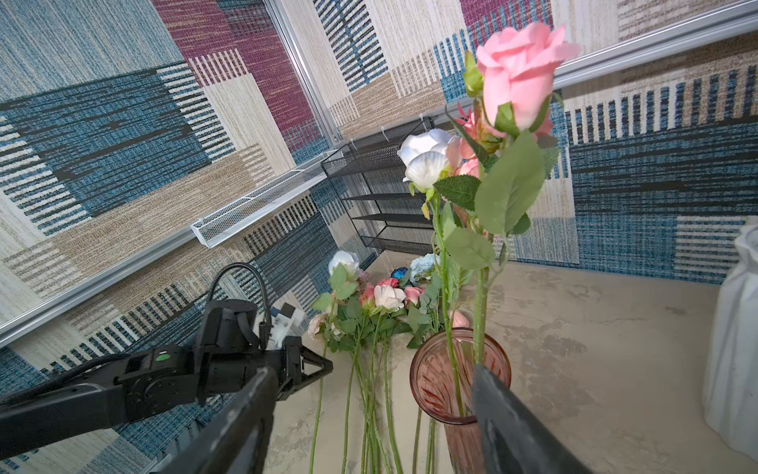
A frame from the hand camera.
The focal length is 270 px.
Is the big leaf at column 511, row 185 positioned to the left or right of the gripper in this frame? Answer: right
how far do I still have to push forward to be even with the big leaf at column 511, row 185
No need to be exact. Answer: around 13 cm
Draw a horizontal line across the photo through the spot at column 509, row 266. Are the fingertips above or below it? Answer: below
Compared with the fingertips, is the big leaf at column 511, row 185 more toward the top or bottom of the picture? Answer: top
